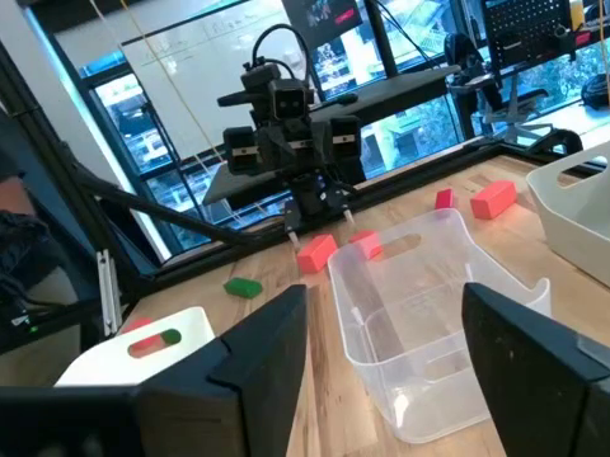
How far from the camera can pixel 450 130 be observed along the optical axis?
312.5cm

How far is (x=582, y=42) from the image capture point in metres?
2.380

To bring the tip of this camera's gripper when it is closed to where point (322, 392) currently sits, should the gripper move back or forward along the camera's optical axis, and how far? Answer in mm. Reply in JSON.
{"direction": "forward", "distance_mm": 254}

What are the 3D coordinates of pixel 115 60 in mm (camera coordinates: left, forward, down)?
(1431, 3299, -1281)

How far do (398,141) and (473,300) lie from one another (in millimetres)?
3218

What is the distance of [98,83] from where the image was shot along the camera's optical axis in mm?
3350

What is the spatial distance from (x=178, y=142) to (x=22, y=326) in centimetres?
284.9

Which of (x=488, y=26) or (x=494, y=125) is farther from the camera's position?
(x=494, y=125)

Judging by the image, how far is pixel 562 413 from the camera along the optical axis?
0.198 ft

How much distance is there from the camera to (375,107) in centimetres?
103.6

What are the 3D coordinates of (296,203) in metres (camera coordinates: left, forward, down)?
(0.012, 0.761, -0.045)

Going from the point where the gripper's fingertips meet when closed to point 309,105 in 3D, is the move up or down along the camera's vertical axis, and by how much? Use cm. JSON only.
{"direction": "up", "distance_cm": 19.4}

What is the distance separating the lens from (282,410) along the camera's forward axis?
82mm

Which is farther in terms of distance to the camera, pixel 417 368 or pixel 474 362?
pixel 417 368

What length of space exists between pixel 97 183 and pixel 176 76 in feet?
9.489

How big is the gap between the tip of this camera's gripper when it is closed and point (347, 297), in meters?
0.321

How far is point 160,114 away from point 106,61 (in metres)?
0.530

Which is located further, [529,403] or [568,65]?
[568,65]

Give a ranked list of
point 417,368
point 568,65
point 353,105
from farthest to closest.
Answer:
point 568,65 > point 353,105 > point 417,368

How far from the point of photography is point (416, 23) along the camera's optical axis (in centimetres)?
294.7

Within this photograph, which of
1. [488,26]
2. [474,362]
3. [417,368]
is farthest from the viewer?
[488,26]

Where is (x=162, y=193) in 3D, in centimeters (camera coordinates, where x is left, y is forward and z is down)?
(119.1, 363.1, -29.5)

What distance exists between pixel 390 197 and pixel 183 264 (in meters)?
0.414

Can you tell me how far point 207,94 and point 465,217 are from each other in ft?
10.321

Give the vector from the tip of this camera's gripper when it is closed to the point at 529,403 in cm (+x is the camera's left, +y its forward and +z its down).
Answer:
(-1.8, -3.7, 1.3)

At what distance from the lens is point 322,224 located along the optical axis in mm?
747

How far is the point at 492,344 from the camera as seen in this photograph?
84 millimetres
